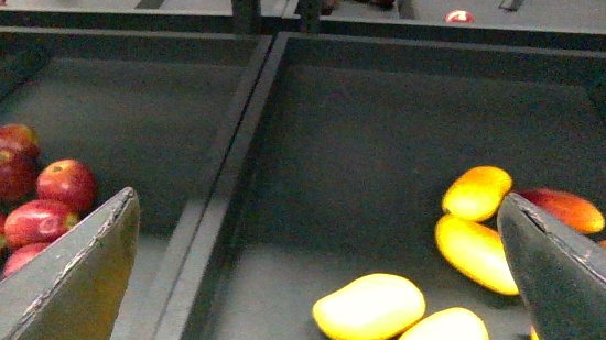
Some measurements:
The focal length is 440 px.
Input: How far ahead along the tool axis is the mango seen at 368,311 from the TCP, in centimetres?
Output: About 20 centimetres.
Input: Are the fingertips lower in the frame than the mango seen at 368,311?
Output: Nope.
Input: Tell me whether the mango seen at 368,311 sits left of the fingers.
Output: Nope.
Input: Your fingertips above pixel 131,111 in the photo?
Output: Nope.
